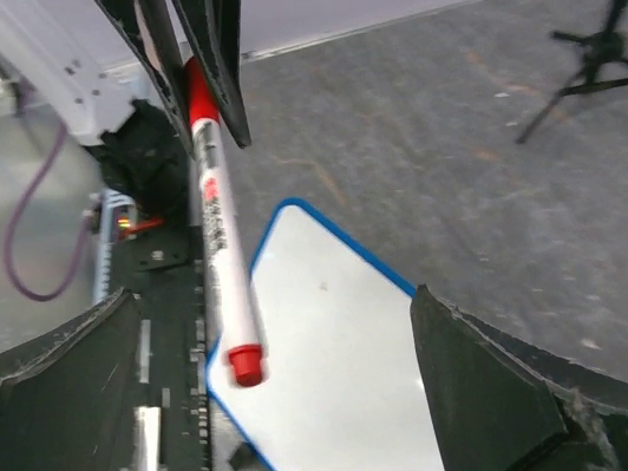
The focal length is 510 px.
Q: Does the marker at pixel 233,300 sit on the left-hand side of the gripper in this picture?
A: yep
